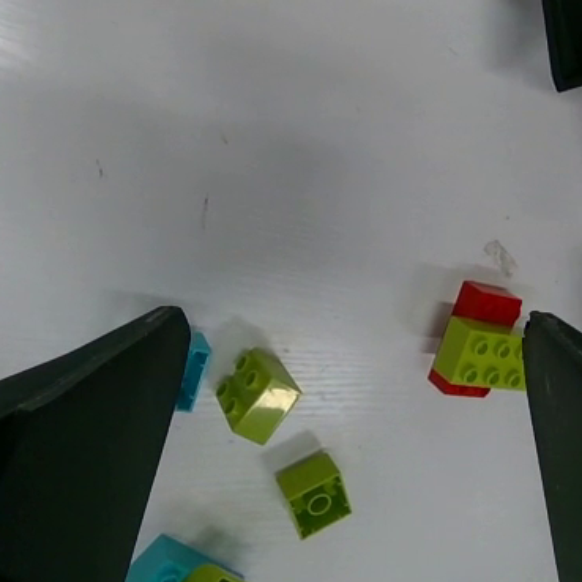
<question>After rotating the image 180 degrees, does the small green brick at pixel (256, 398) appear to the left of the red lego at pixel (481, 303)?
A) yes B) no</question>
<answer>B</answer>
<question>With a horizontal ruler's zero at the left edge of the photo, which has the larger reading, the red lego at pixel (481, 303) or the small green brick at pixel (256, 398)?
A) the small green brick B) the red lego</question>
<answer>B</answer>
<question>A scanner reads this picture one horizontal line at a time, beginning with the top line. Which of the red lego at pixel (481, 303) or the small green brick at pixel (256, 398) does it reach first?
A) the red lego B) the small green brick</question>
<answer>A</answer>
